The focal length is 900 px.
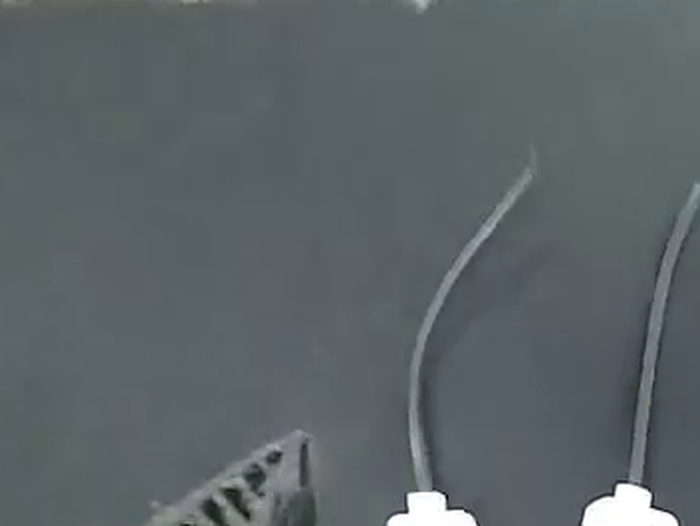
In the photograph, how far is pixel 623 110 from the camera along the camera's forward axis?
38.4 cm

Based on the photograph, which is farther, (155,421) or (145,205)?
(145,205)

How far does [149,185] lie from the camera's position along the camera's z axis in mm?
364

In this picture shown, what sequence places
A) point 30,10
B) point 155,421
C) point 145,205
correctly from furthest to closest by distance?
1. point 30,10
2. point 145,205
3. point 155,421

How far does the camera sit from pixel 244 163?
0.37 metres

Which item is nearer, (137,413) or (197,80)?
(137,413)

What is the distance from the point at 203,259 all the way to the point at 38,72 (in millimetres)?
108

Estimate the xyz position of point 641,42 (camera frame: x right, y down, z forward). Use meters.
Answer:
(0.128, -0.096, 0.397)

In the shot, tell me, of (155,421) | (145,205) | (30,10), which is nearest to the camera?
(155,421)

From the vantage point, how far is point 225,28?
0.39 metres

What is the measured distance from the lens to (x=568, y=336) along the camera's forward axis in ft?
1.13

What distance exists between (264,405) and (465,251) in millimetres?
100

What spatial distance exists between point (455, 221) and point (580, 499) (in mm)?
118

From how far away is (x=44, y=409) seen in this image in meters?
0.33

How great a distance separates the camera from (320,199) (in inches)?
14.32

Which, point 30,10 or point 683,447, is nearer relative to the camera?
point 683,447

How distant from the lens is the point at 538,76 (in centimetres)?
38.8

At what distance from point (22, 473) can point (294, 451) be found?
0.23 metres

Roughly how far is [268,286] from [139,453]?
0.256ft

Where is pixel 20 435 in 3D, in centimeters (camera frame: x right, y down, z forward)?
(-11.7, 6.2, 32.5)

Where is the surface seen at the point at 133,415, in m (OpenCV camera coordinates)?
(-0.078, 0.056, 0.328)

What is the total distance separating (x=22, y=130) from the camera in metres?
0.37
